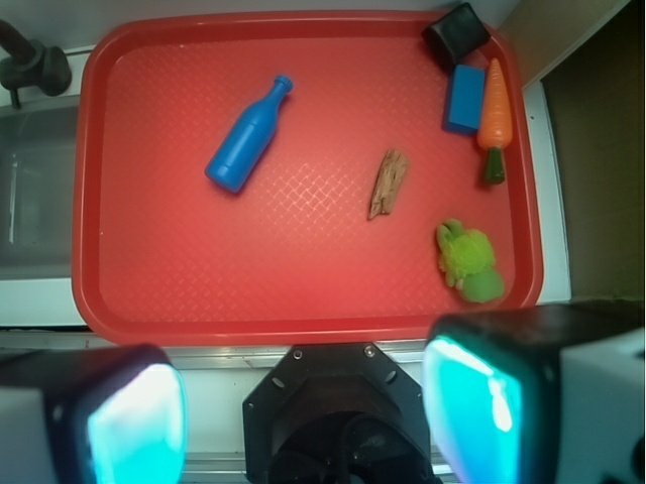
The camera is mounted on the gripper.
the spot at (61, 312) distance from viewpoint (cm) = 30.7
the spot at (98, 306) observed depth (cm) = 29.3
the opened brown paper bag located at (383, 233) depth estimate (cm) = Not found
